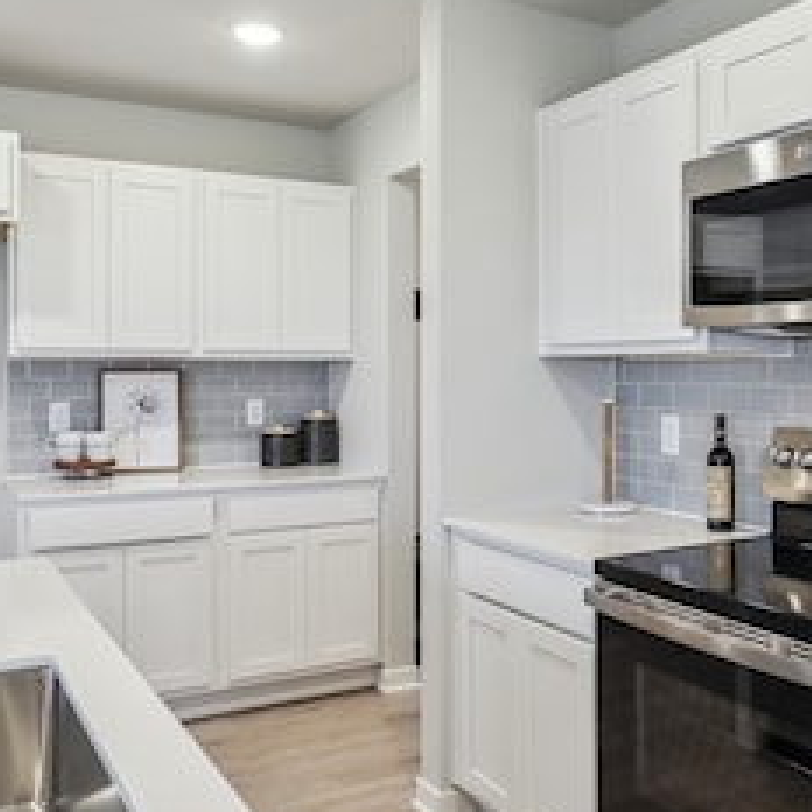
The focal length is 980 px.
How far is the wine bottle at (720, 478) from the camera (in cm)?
267.6
